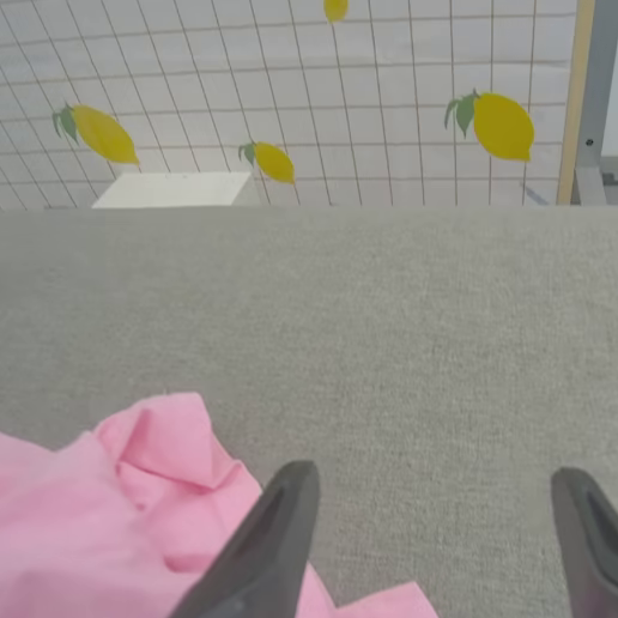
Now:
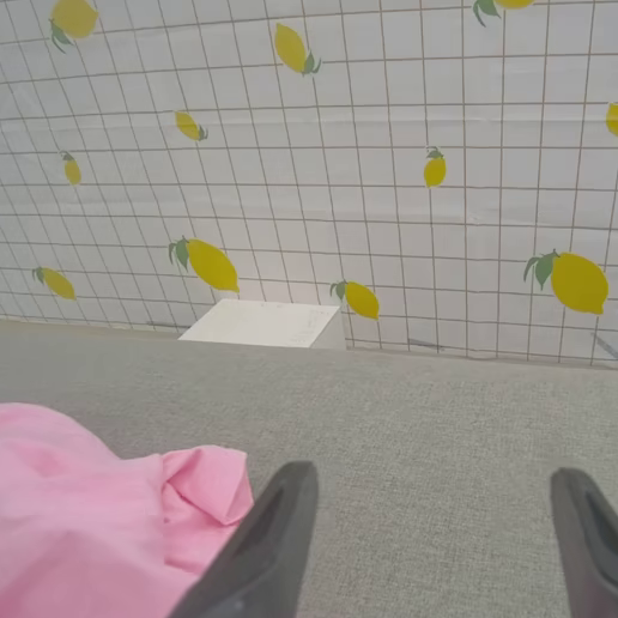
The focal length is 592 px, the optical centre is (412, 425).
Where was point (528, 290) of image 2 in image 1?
[451, 139]
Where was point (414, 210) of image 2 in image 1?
[318, 52]
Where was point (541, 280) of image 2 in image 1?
[464, 127]
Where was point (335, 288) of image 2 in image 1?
[244, 150]
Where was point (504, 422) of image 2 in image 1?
[399, 261]
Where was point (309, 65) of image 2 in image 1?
out of view
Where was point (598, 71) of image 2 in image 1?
out of view
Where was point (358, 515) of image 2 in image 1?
[244, 365]
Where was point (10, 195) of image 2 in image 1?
out of view
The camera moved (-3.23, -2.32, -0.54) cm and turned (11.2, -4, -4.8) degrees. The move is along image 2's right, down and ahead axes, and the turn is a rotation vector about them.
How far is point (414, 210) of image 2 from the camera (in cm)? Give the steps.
Same point in image 1: (318, 52)
Lens distortion: small
Corrected for the turn = (318, 52) rotated by (-11.2, 4, 4.8) degrees = (391, 195)
Shift in x = 391 - 414 = -23 px
Pixels from centre = 391 - 412 = -21 px
Depth = (focal length * move right - pixels from centre * move ahead) / shift = (592 * (-3.23) - (-21) * (-0.54)) / (-23) = (-1912.16 - 11.34) / (-23) = -1923.5 / (-23) = 83.6 cm
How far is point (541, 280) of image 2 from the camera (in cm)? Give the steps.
Same point in image 1: (464, 127)
Lens distortion: small
Corrected for the turn = (464, 127) rotated by (-11.2, 4, 4.8) degrees = (519, 265)
Shift in x = 519 - 541 = -22 px
Pixels from centre = 519 - 412 = 107 px
Depth = (focal length * move right - pixels from centre * move ahead) / shift = (592 * (-3.23) - 107 * (-0.54)) / (-22) = (-1912.16 - (-57.78)) / (-22) = -1854.38 / (-22) = 84.3 cm
